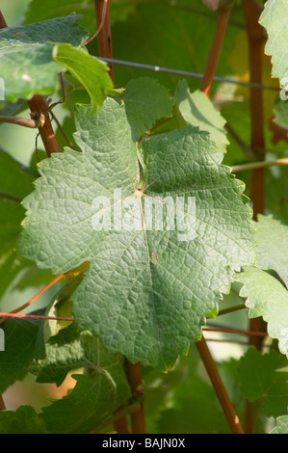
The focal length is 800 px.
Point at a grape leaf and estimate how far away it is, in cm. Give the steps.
Pixel: (141, 258)
Edges: (89, 108), (185, 351)
Apparent size = √((185 - 89)² + (351 - 108)²) = 261 px
Actual size ≈ 14.1 cm
Distance from the camera = focal length × actual size / apparent size = 800 × 14.1 / 261 = 43.2 cm
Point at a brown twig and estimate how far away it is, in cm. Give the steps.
Pixel: (219, 387)
Edges: (200, 339), (238, 433)
Apparent size = √((238 - 200)² + (433 - 339)²) = 101 px
Actual size ≈ 6.3 cm
Distance from the camera = focal length × actual size / apparent size = 800 × 6.3 / 101 = 49.9 cm
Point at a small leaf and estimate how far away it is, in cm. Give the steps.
Pixel: (201, 114)
Edges: (177, 87), (228, 144)
Apparent size = √((228 - 177)² + (144 - 87)²) = 76 px
Actual size ≈ 4.9 cm
Distance from the camera = focal length × actual size / apparent size = 800 × 4.9 / 76 = 51.6 cm
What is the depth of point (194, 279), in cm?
42.8
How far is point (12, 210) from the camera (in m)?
0.571
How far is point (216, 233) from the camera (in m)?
0.439
